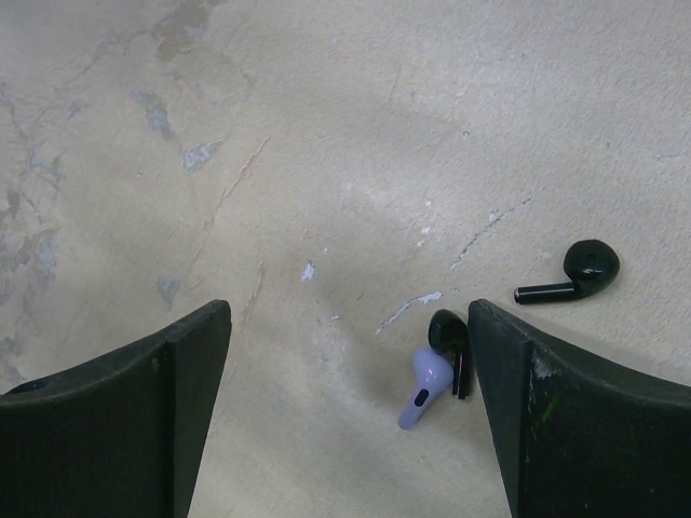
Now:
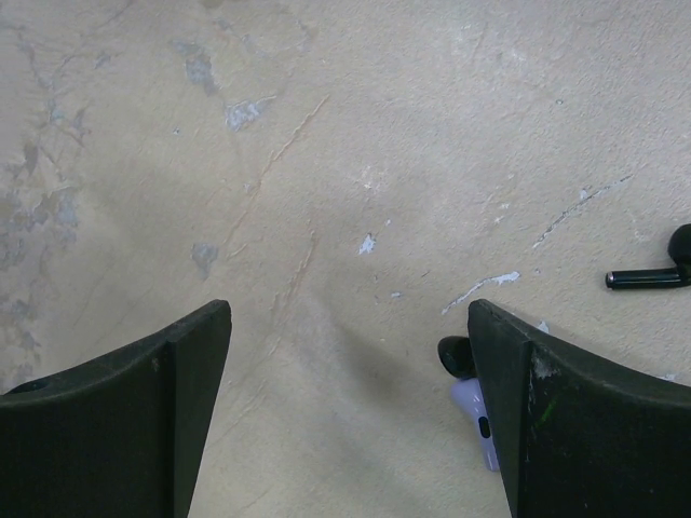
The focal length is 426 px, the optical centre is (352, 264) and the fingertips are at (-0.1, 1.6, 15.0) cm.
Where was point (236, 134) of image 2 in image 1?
[192, 174]
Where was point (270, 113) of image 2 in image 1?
[219, 154]
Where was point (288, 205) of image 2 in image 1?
[239, 238]
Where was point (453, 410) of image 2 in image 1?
[392, 424]
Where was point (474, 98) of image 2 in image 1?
[393, 133]
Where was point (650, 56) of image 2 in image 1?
[539, 90]
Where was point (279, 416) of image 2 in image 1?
[239, 436]
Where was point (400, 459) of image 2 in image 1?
[346, 473]
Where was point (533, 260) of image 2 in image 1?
[453, 280]
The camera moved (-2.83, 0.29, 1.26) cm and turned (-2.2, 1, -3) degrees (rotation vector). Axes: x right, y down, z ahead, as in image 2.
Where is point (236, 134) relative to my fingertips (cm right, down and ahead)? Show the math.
Match in image 1: (192, 174)
Lens distortion: small
With the camera's turn undone = (192, 174) rotated by (2.2, -1, 3) degrees = (187, 147)
Parallax in x = 187 - 236 = -49 px
Pixels from centre = 187 - 352 = -165 px
Depth = (focal length * move right - pixels from centre * move ahead) / parallax = (426 * (-2.83) - (-165) * 1.26) / (-49) = (-1205.58 - (-207.9)) / (-49) = -997.68 / (-49) = 20.4 cm
Right of the camera = (x - centre x) * depth / focal length = (236 - 352) * 20.4 / 426 = -5.6 cm
Down from the camera = (y - centre y) * depth / focal length = (134 - 264) * 20.4 / 426 = -6.2 cm
Offset = (right, down, depth) - fingertips = (-5.6, -6.2, 20.4) - (-0.1, 1.6, 15.0) = (-5.5, -7.8, 5.4) cm
Is that point where the fingertips would close? no
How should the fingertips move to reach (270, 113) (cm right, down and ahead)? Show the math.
Match in image 1: (219, 154)
Lens distortion: small
With the camera's turn undone = (219, 154) rotated by (2.2, -1, 3) degrees = (216, 129)
Parallax in x = 216 - 270 = -54 px
Pixels from centre = 216 - 352 = -136 px
Depth = (focal length * move right - pixels from centre * move ahead) / parallax = (426 * (-2.83) - (-136) * 1.26) / (-54) = (-1205.58 - (-171.36)) / (-54) = -1034.22 / (-54) = 19.2 cm
Right of the camera = (x - centre x) * depth / focal length = (270 - 352) * 19.2 / 426 = -3.7 cm
Down from the camera = (y - centre y) * depth / focal length = (113 - 264) * 19.2 / 426 = -6.8 cm
Offset = (right, down, depth) - fingertips = (-3.7, -6.8, 19.2) - (-0.1, 1.6, 15.0) = (-3.6, -8.4, 4.2) cm
Is that point where the fingertips would close? no
